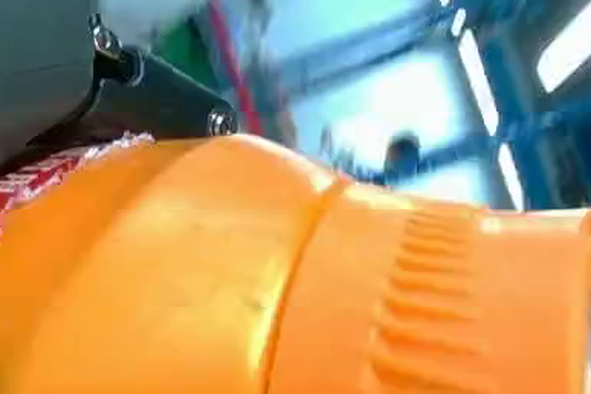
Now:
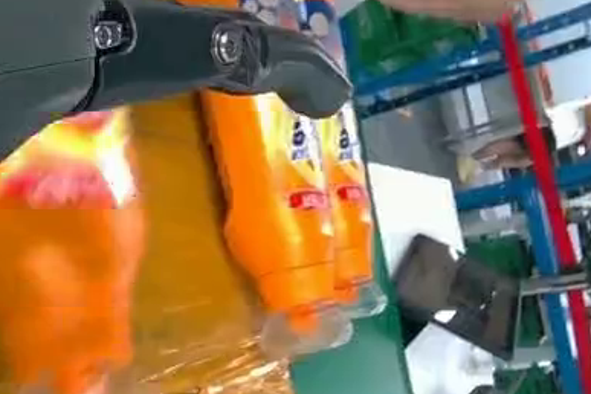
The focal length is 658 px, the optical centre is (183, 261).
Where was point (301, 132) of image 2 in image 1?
out of view
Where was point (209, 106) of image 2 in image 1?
out of view
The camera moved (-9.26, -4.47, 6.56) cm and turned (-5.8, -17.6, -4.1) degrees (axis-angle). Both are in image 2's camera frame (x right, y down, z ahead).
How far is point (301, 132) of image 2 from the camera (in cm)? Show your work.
In image 1: out of view, so can't triangulate
Depth by eye ≈ 41.4 cm
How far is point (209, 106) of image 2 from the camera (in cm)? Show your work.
In image 1: out of view, so can't triangulate
Depth by eye ≈ 42.4 cm
